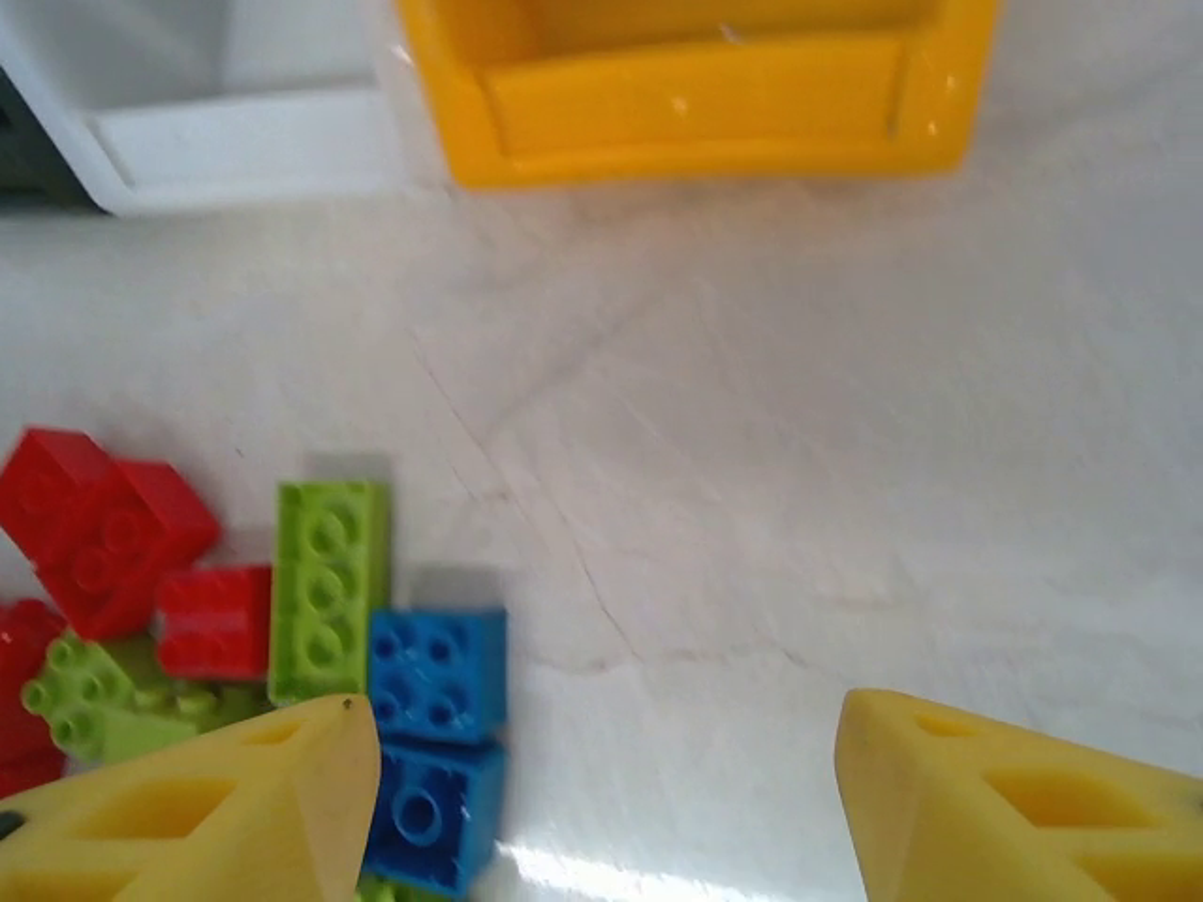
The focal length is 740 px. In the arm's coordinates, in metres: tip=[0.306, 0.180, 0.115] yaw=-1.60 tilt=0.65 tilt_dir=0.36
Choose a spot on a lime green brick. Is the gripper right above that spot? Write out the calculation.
Lime green brick: pixel (160, 718)
Where the gripper would land: (713, 641)
Offset right in the picture ≈ -0.146 m
Offset up in the picture ≈ -0.020 m
Picture right, in the arm's axes = (cos(yaw), sin(yaw)) = (cos(-1.60), sin(-1.60)) = (-0.029, -1.000)
Picture up, in the arm's axes = (-sin(yaw), cos(yaw)) = (1.000, -0.029)
Move = offset right × picture right + offset up × picture up = -0.146 × (-0.029, -1.000) + (-0.020) × (1.000, -0.029) = (-0.016, 0.147) m
Target = tip + move = (0.306, 0.180) + (-0.016, 0.147) = (0.290, 0.327) m
Length of the move = √((-0.016)² + 0.147²) = 0.148 m
Lined up (within 0.02 m)? 0.148 ≥ 0.02, so no
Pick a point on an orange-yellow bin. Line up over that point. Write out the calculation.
Orange-yellow bin: pixel (546, 89)
Where the gripper would land: (713, 641)
Offset right in the picture ≈ -0.026 m
Offset up in the picture ≈ 0.126 m
Picture right, in the arm's axes = (cos(yaw), sin(yaw)) = (cos(-1.60), sin(-1.60)) = (-0.029, -1.000)
Picture up, in the arm's axes = (-sin(yaw), cos(yaw)) = (1.000, -0.029)
Move = offset right × picture right + offset up × picture up = -0.026 × (-0.029, -1.000) + 0.126 × (1.000, -0.029) = (0.127, 0.022) m
Target = tip + move = (0.306, 0.180) + (0.127, 0.022) = (0.433, 0.202) m
Length of the move = √(0.127² + 0.022²) = 0.129 m
Lined up before moving (within 0.02 m)? 0.129 ≥ 0.02, so no
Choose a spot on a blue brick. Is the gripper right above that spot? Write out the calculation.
Blue brick: pixel (437, 818)
Where the gripper would land: (713, 641)
Offset right in the picture ≈ -0.067 m
Offset up in the picture ≈ -0.042 m
Picture right, in the arm's axes = (cos(yaw), sin(yaw)) = (cos(-1.60), sin(-1.60)) = (-0.029, -1.000)
Picture up, in the arm's axes = (-sin(yaw), cos(yaw)) = (1.000, -0.029)
Move = offset right × picture right + offset up × picture up = -0.067 × (-0.029, -1.000) + (-0.042) × (1.000, -0.029) = (-0.040, 0.068) m
Target = tip + move = (0.306, 0.180) + (-0.040, 0.068) = (0.266, 0.248) m
Length of the move = √((-0.040)² + 0.068²) = 0.079 m
Lined up (within 0.02 m)? 0.079 ≥ 0.02, so no
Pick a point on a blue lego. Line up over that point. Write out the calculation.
Blue lego: pixel (437, 662)
Where the gripper would land: (713, 641)
Offset right in the picture ≈ -0.066 m
Offset up in the picture ≈ -0.004 m
Picture right, in the arm's axes = (cos(yaw), sin(yaw)) = (cos(-1.60), sin(-1.60)) = (-0.029, -1.000)
Picture up, in the arm's axes = (-sin(yaw), cos(yaw)) = (1.000, -0.029)
Move = offset right × picture right + offset up × picture up = -0.066 × (-0.029, -1.000) + (-0.004) × (1.000, -0.029) = (-0.002, 0.066) m
Target = tip + move = (0.306, 0.180) + (-0.002, 0.066) = (0.304, 0.246) m
Length of the move = √((-0.002)² + 0.066²) = 0.066 m
Lined up before moving (within 0.02 m)? 0.066 ≥ 0.02, so no
